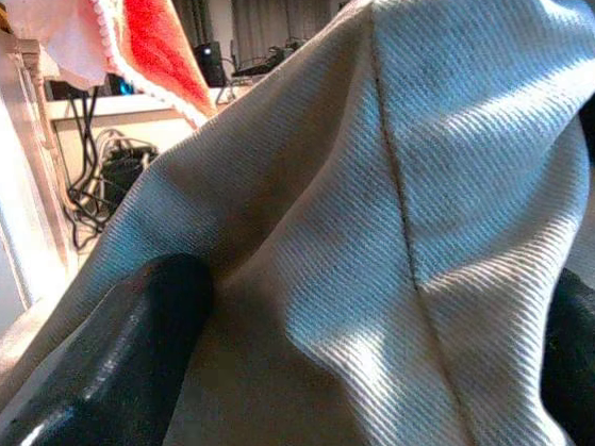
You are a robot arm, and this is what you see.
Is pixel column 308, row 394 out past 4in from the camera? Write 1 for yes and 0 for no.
0
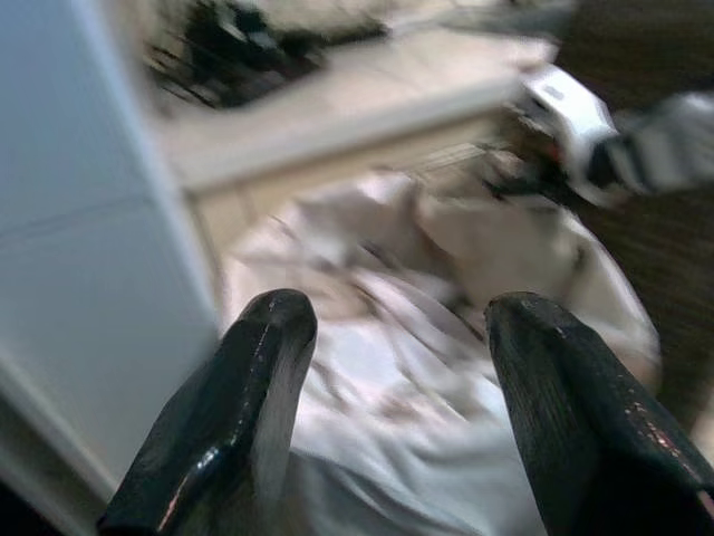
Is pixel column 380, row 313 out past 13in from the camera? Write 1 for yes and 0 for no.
1
